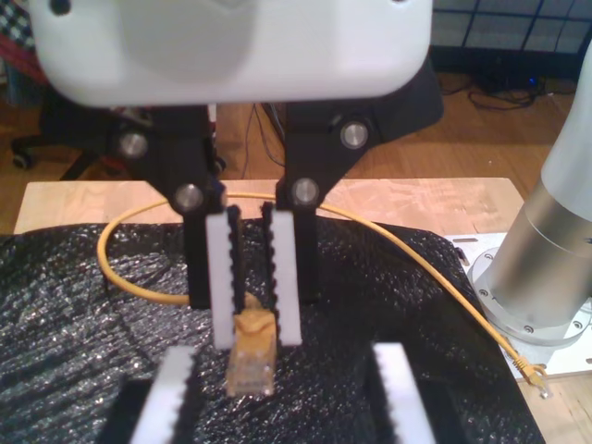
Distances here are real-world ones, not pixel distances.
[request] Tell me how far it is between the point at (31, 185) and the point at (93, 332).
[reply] Approximately 0.3 meters
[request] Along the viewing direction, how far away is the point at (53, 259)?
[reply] Approximately 0.5 meters
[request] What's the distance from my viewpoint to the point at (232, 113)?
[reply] Approximately 2.1 meters
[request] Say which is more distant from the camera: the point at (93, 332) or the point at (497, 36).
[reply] The point at (497, 36)
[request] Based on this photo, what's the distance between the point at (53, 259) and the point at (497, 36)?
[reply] Approximately 2.5 meters
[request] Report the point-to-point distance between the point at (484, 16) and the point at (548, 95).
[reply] Approximately 0.5 meters
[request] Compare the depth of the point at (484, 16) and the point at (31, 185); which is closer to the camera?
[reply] The point at (31, 185)
